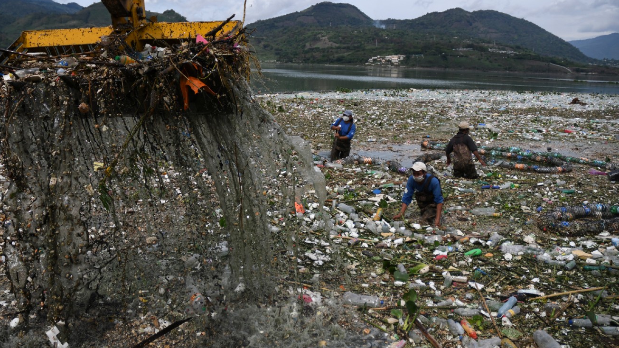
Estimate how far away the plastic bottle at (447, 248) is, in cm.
516.4
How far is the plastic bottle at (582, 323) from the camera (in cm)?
368.8
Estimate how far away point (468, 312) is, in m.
3.932
